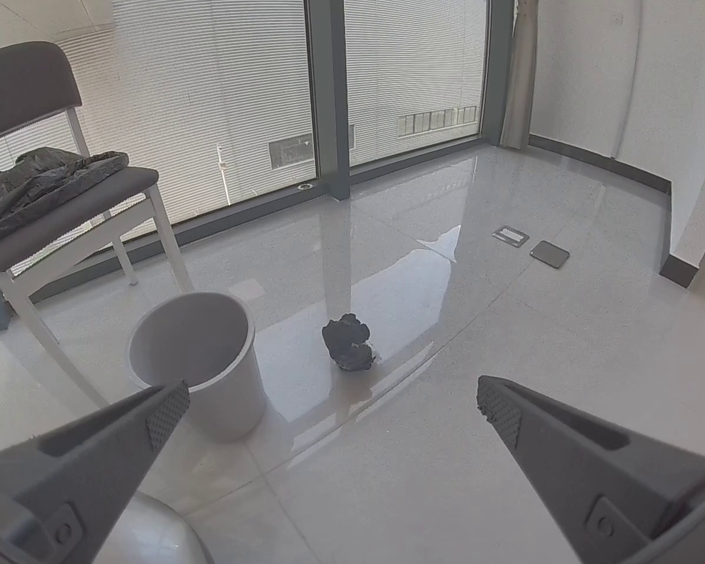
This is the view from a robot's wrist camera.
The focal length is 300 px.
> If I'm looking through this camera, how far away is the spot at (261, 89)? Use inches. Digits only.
39.3
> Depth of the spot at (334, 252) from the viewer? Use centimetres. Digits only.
102.6
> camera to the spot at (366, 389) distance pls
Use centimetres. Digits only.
66.4
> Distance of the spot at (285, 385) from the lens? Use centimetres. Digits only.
66.7
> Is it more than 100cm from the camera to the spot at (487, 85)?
yes
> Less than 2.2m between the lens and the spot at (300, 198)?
yes
